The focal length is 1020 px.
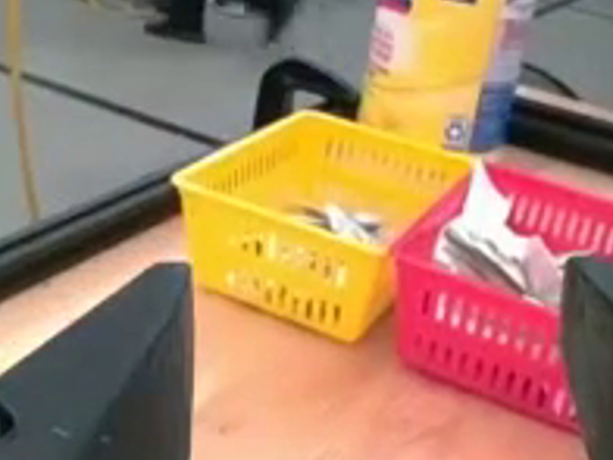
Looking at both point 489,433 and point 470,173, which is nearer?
point 489,433

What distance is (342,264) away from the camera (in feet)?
1.481

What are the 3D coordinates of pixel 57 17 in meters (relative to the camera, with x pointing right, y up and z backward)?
(-1.028, 0.877, -4.084)

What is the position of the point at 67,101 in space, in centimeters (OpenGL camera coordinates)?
(-77.3, 41.5, -322.5)

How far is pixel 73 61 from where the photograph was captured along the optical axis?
360.6cm

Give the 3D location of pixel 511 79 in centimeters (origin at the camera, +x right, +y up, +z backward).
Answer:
(13.9, 10.3, -69.1)

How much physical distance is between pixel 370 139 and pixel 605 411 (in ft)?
1.614

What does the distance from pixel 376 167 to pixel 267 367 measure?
0.175m

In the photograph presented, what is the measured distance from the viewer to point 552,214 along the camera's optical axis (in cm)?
54.9

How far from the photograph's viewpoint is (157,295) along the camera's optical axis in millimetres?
95

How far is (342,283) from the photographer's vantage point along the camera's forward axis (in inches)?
17.98

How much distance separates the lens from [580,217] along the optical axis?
544mm

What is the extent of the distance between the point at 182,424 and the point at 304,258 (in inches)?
14.16

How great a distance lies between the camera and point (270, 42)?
4.238m

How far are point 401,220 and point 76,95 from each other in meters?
2.833

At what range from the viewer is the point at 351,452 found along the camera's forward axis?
15.90 inches

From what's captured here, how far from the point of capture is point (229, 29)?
429.2 centimetres

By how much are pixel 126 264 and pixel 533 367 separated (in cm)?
20.3

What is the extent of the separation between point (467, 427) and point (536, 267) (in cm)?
8.9
